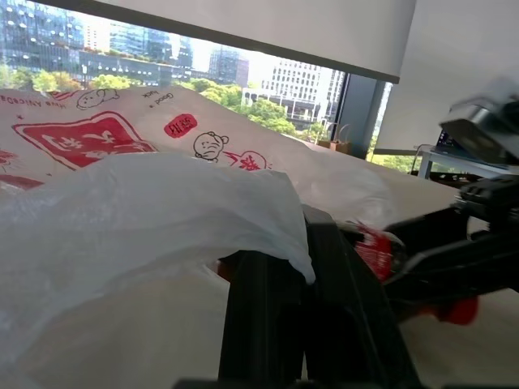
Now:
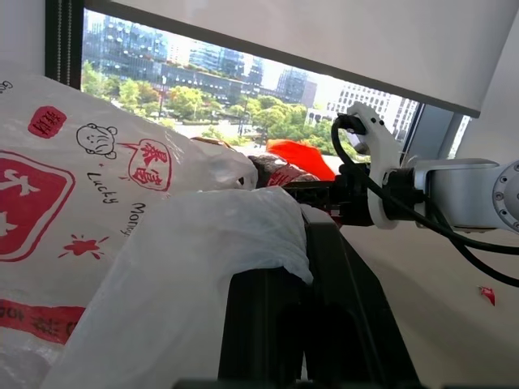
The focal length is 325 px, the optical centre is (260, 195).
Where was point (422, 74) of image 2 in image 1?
[346, 46]
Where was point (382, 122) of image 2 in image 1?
moved
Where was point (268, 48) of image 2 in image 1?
[192, 27]
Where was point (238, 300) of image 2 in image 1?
on the gripper
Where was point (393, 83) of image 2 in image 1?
[323, 56]
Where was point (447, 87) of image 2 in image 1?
[370, 56]
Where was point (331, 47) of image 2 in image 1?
[256, 23]
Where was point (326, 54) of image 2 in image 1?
[252, 31]
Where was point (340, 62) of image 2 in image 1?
[268, 38]
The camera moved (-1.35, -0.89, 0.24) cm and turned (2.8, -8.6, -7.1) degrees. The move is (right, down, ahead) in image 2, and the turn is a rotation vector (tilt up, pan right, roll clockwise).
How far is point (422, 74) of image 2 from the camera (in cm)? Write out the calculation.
Match in image 1: (346, 46)
Lens distortion: small
Without the rotation = (346, 46) rotated by (-2.8, 8.6, 7.1) degrees = (416, 72)
Parallax in x = 416 − 422 = -6 px, too small to triangulate
Depth ≈ 86.9 cm
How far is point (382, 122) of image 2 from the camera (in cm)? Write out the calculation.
Match in image 1: it moved, so can't triangulate
Depth ≈ 28.6 cm
